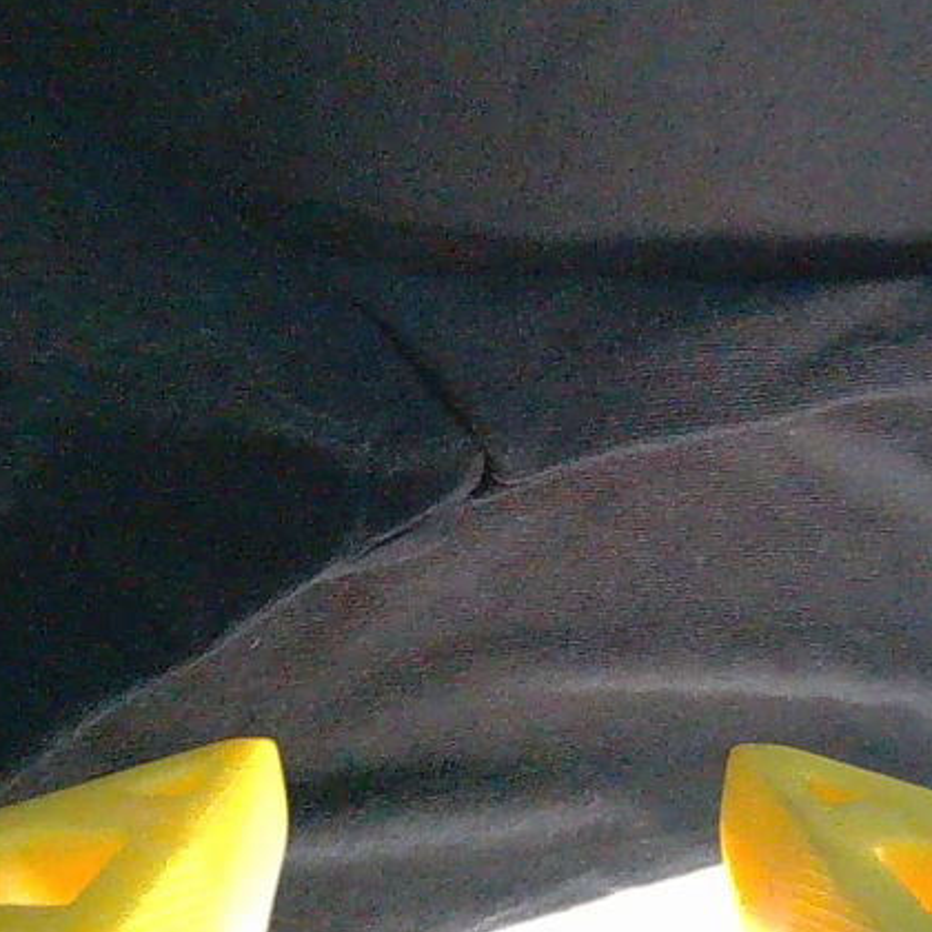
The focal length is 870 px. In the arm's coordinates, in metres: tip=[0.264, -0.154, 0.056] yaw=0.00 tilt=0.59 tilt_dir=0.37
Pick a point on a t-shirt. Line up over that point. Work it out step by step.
T-shirt: pixel (669, 271)
Where the gripper would land: (345, 628)
Gap right in the image ≈ 0.061 m
Gap up in the image ≈ 0.051 m
Image right, in the arm's axes = (cos(yaw), sin(yaw)) = (cos(0.00), sin(0.00)) = (1.000, 0.000)
Image up, in the arm's axes = (-sin(yaw), cos(yaw)) = (0.000, 1.000)
Move = gap right × image right + gap up × image up = 0.061 × (1.000, 0.000) + 0.051 × (0.000, 1.000) = (0.061, 0.051) m
New position = tip + move = (0.264, -0.154) + (0.061, 0.051) = (0.325, -0.103) m
Length of the move = √(0.061² + 0.051²) = 0.080 m
Lined up to begin with (within 0.02 m)? 0.080 ≥ 0.02, so no
